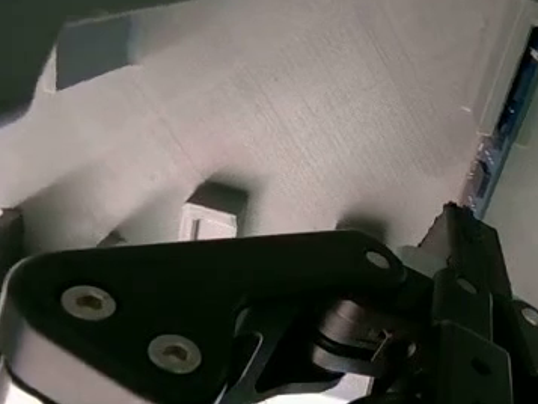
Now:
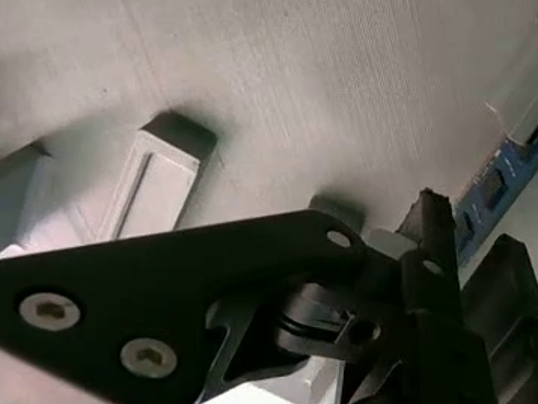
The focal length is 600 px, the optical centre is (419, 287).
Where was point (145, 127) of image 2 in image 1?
[189, 200]
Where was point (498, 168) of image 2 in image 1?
[481, 160]
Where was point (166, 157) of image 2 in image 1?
[210, 219]
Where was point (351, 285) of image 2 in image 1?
moved
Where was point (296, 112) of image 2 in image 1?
[304, 156]
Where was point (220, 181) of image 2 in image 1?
[259, 228]
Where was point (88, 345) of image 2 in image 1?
on the gripper
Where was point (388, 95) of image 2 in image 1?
[375, 122]
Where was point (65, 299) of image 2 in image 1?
on the gripper
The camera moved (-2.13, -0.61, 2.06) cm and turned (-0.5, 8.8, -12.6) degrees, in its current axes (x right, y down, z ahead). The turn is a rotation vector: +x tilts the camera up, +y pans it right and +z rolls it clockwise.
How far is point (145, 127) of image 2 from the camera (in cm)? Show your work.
Match in image 1: (189, 200)
Lens distortion: small
Without the rotation = (189, 200) rotated by (0.5, -8.8, 12.6) degrees = (104, 126)
Parallax in x = 104 − 145 = -41 px
Pixels from centre = 104 − 419 = -315 px
Depth = (focal length × move right − pixels from centre × move ahead) ÷ parallax = (600 × (-2.13) − (-315) × 2.06) ÷ (-41) = (-1278 − (-648.9)) ÷ (-41) = -629.1 ÷ (-41) = 15.3 cm
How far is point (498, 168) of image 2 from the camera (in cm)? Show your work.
Match in image 1: (481, 160)
Lens distortion: small
Without the rotation = (481, 160) rotated by (0.5, -8.8, 12.6) degrees = (416, 162)
Parallax in x = 416 − 498 = -82 px
Pixels from centre = 416 − 419 = -3 px
Depth = (focal length × move right − pixels from centre × move ahead) ÷ parallax = (600 × (-2.13) − (-3) × 2.06) ÷ (-82) = (-1278 − (-6.18)) ÷ (-82) = -1271.82 ÷ (-82) = 15.5 cm
